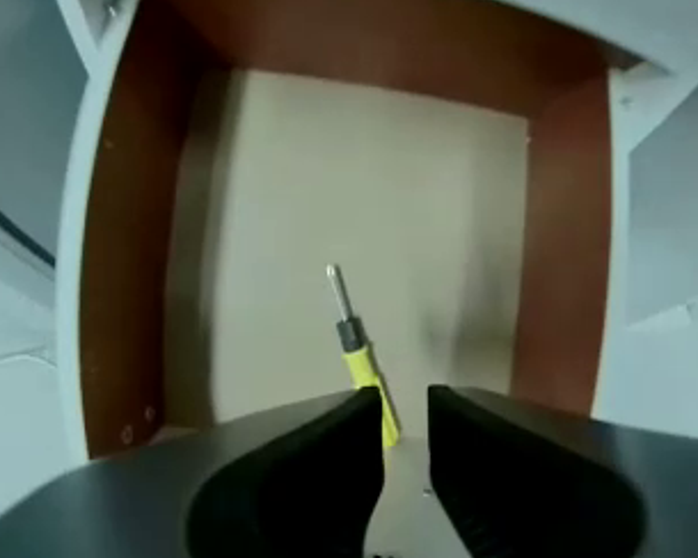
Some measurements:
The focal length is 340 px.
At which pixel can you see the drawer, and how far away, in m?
(x=133, y=238), 0.185 m
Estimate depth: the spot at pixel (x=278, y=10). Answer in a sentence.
The distance from the camera to the spot at pixel (x=278, y=10) comes out to 0.150 m.
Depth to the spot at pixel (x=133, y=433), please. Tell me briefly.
The depth of the spot at pixel (x=133, y=433) is 0.200 m.
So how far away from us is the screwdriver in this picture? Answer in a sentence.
The distance from the camera to the screwdriver comes out to 0.245 m.
